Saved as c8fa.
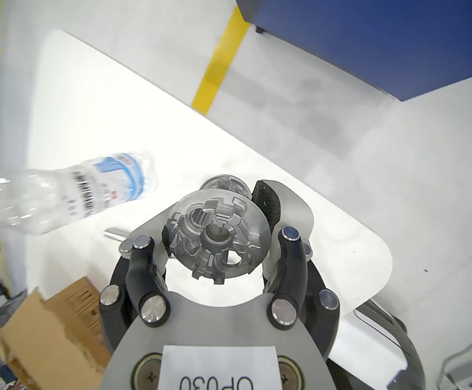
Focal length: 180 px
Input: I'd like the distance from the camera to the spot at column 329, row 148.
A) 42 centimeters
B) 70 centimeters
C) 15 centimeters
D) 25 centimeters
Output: B)
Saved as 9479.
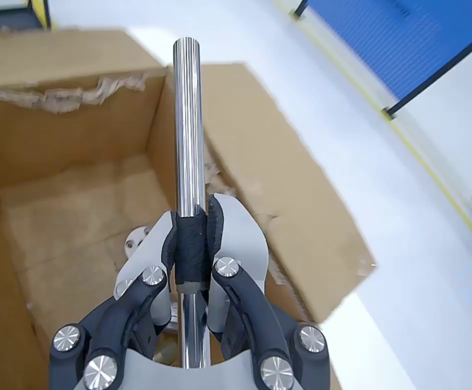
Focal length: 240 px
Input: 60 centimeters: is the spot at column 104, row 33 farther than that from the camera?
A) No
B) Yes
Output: A)
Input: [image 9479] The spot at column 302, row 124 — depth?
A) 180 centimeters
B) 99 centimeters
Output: A)
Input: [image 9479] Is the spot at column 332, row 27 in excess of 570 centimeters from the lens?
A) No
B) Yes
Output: A)
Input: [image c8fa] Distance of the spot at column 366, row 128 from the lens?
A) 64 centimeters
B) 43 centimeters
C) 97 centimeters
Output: A)
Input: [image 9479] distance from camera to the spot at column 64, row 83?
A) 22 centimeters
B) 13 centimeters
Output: A)
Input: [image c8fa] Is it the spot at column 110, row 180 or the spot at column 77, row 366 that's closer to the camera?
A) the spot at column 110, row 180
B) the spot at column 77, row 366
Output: A)
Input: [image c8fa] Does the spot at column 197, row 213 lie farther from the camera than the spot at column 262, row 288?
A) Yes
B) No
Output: B)
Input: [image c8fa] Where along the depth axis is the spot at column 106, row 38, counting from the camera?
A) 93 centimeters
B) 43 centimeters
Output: A)
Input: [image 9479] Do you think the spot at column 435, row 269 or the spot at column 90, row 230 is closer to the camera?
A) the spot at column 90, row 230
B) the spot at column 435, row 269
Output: A)
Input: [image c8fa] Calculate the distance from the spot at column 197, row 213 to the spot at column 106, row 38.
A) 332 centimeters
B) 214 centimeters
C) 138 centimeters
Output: C)
